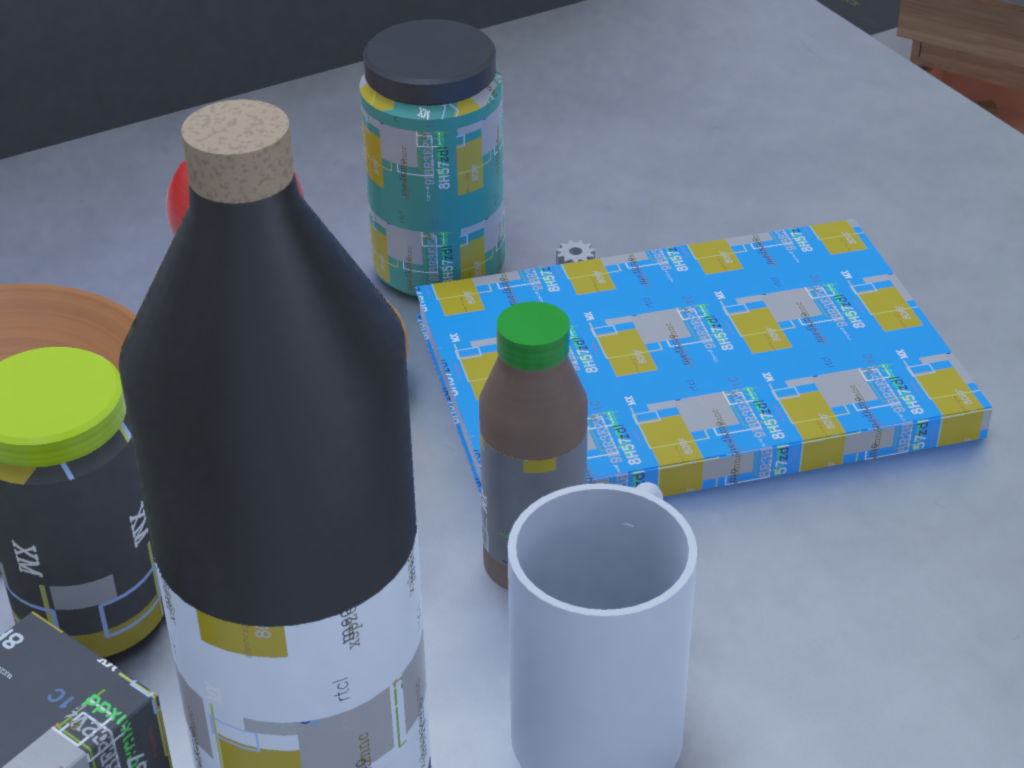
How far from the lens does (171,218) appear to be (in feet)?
3.107

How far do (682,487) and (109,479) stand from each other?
27.5 cm

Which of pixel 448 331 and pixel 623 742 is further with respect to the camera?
pixel 448 331

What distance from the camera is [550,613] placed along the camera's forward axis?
0.633 meters

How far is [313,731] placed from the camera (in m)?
0.589

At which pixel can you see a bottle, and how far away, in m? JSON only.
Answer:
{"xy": [528, 424], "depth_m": 0.721}

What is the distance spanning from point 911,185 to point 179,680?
23.51 inches

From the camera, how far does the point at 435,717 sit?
727mm

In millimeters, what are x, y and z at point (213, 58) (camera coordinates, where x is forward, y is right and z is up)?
(1243, -211, 230)

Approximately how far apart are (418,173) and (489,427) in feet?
0.700

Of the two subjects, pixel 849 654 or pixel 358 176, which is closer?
pixel 849 654

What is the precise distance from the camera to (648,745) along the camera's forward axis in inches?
26.69

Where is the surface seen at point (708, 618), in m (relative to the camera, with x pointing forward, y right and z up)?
(0.769, 0.086, -0.103)

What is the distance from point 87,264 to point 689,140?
37.0cm

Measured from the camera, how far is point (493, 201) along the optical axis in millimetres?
931

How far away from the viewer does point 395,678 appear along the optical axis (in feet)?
1.964

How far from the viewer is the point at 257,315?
0.501m

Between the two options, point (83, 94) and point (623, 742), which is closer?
point (623, 742)
